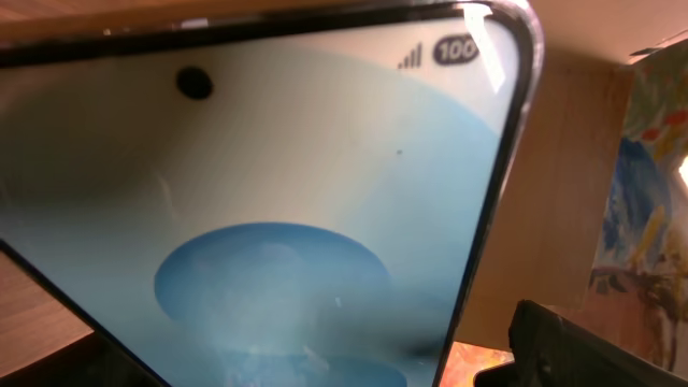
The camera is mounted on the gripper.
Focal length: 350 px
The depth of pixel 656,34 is 695 mm.
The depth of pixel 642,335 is 2354 mm.
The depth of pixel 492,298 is 975 mm.
